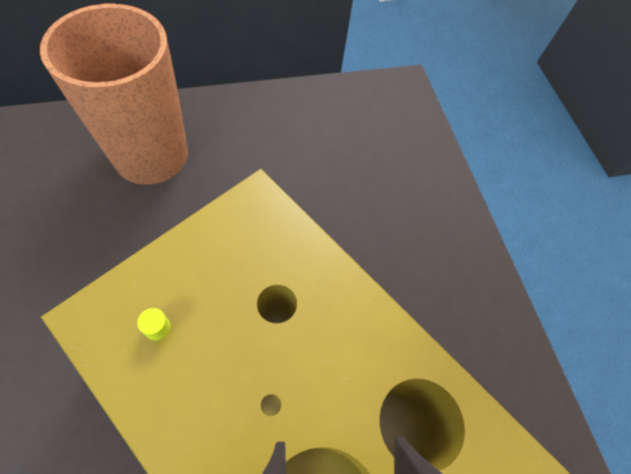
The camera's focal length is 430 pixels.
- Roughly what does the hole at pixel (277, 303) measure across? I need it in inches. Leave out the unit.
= 0.8
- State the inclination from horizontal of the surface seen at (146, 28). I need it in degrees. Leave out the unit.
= 88
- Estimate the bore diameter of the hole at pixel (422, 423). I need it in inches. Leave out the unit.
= 1.5
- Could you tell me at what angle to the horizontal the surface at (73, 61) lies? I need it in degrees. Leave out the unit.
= 87
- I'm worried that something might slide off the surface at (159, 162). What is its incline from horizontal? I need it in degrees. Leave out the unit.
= 86
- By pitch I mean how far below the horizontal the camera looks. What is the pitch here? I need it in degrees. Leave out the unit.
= 63
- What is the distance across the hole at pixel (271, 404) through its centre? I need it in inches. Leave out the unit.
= 0.4
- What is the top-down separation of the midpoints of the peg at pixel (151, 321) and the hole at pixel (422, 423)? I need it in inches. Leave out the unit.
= 5.0
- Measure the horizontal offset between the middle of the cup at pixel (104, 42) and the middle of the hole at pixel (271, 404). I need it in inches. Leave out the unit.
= 8.5
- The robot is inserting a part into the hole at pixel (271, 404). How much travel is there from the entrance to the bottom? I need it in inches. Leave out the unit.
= 0.2
